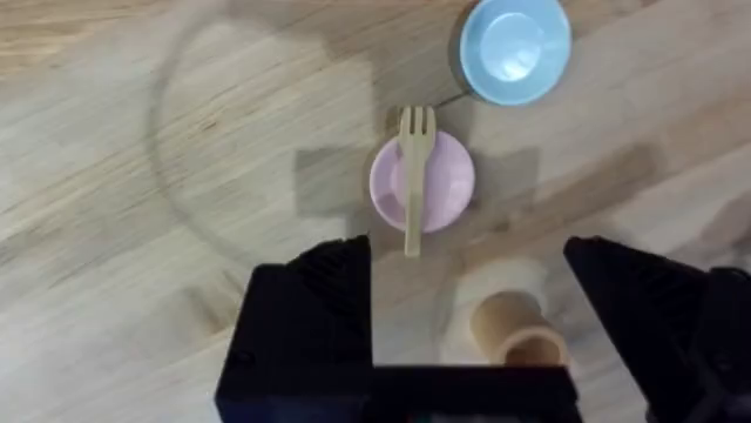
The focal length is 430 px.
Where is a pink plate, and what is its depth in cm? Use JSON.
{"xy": [447, 187], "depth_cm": 32.7}
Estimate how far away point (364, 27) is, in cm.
29.4
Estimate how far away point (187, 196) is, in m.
0.315
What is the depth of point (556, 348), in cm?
32.0
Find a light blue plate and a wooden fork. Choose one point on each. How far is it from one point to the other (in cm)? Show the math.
Light blue plate: pixel (515, 47), depth ~ 30.4 cm
Wooden fork: pixel (413, 176), depth ~ 31.2 cm
Difference in the image plane ~ 11.6 cm
Depth difference = 31.2 - 30.4 = 0.8 cm
Distance = sqrt(difference in the image plane**2 + depth difference**2) = sqrt(11.6**2 + 0.8**2) = 11.6 cm
